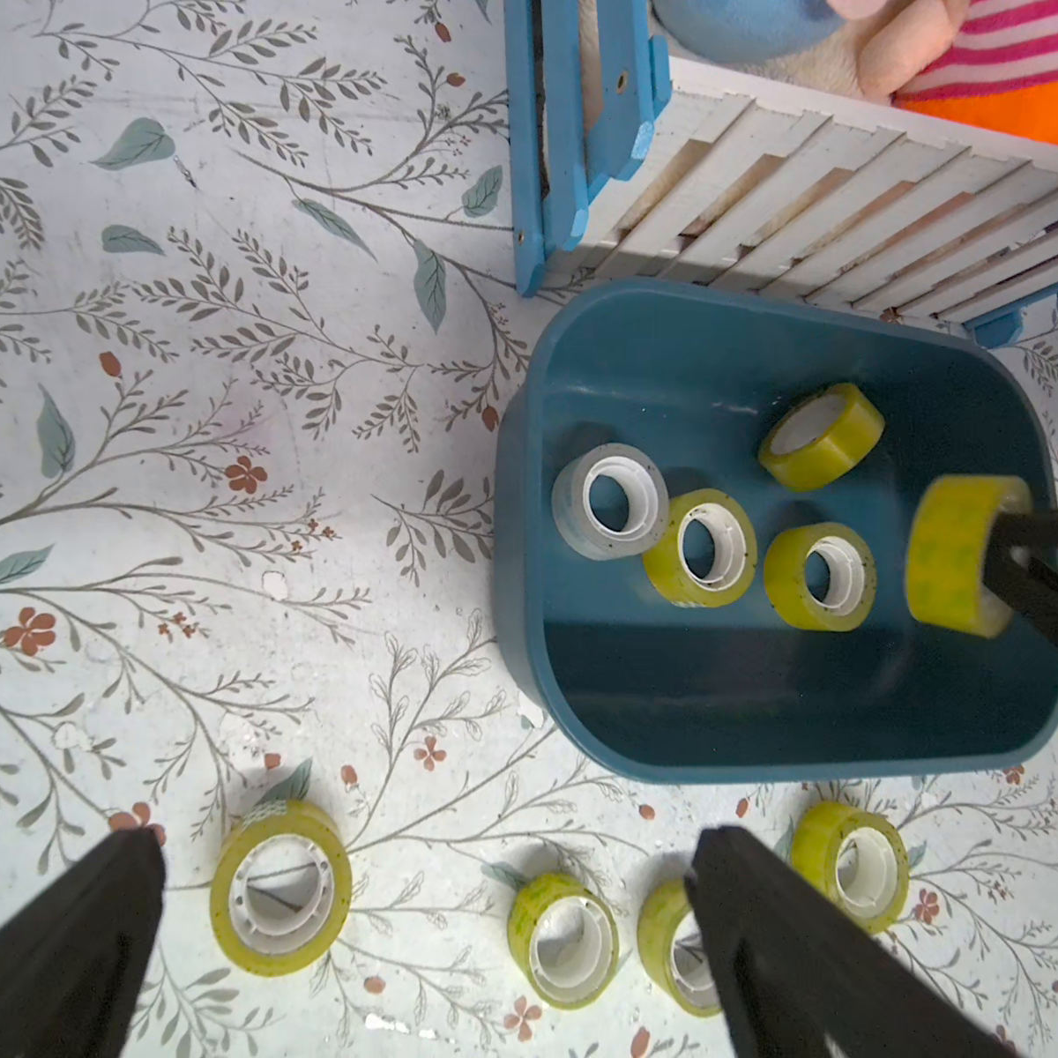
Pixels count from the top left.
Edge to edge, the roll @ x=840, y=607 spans 52 millimeters.
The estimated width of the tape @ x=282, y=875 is 47 millimeters.
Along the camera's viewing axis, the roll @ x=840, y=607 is 281 millimeters out.
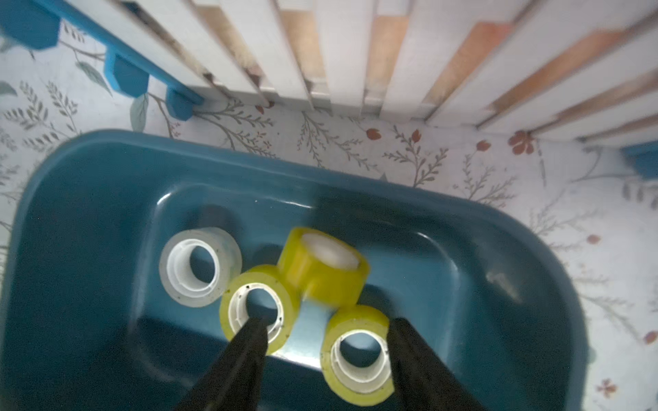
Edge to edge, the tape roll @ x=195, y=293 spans 46 millimeters.
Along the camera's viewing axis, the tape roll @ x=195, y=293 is 148 millimeters out.
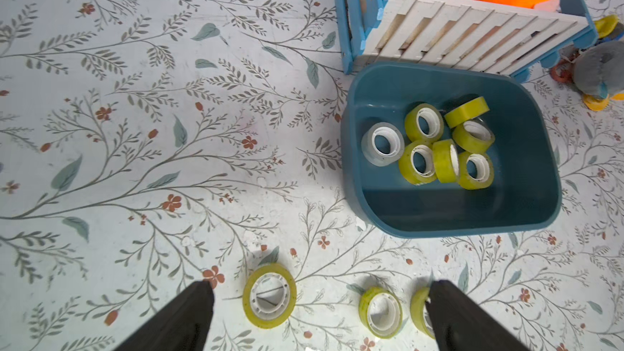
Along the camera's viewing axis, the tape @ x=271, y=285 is 233 millimeters out.
